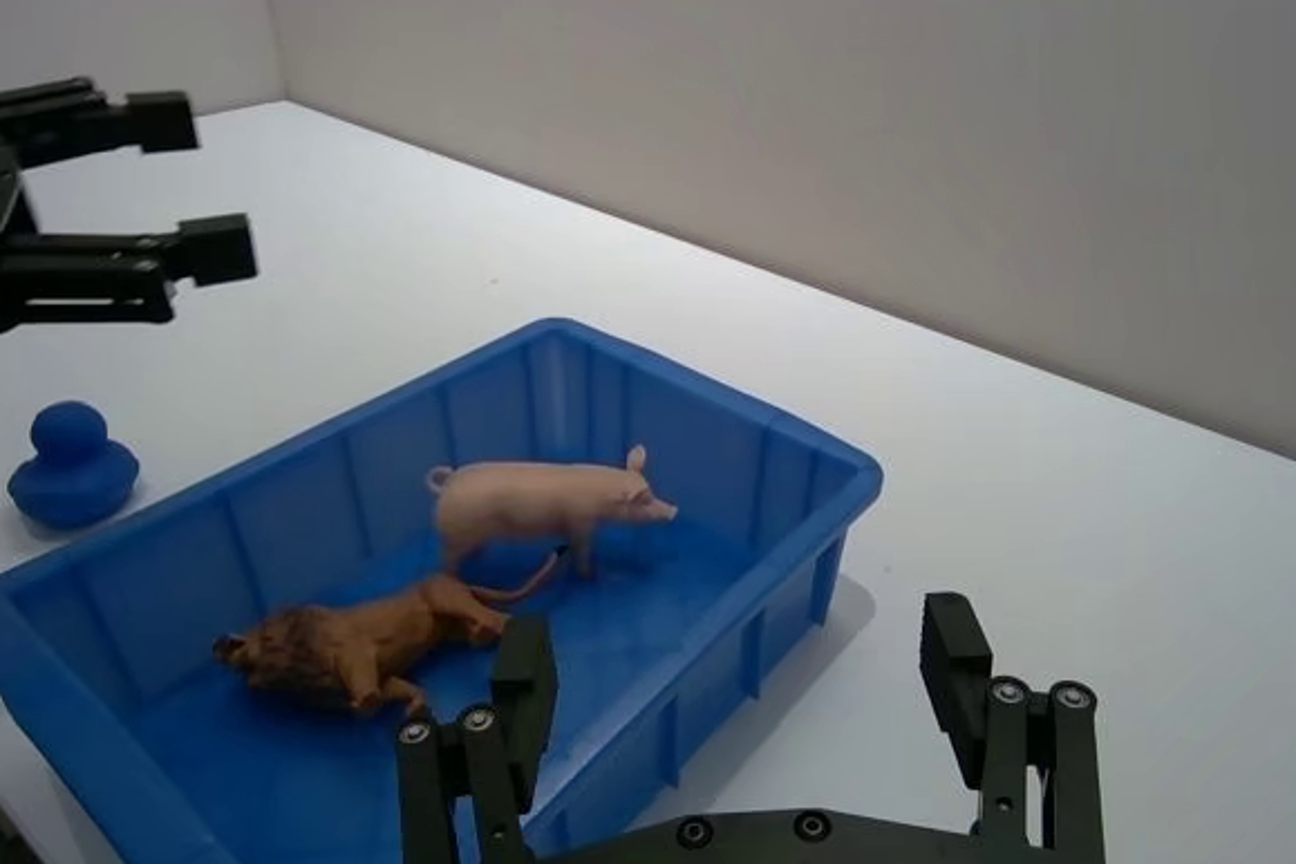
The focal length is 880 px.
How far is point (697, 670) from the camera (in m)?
0.26
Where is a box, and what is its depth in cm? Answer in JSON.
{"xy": [739, 437], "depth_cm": 35.6}
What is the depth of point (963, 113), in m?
0.49
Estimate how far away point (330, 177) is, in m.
0.71
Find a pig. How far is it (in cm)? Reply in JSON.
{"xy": [549, 506], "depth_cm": 34.1}
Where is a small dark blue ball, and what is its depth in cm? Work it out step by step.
Pixel: (72, 466)
Endpoints: (52, 532), (101, 414)
Apparent size = √((101 - 52)² + (532 - 414)²) = 128 px
True size ≈ 5.2 cm
Distance from the camera = focal length × true size / apparent size = 880 × 5.2 / 128 = 35.8 cm
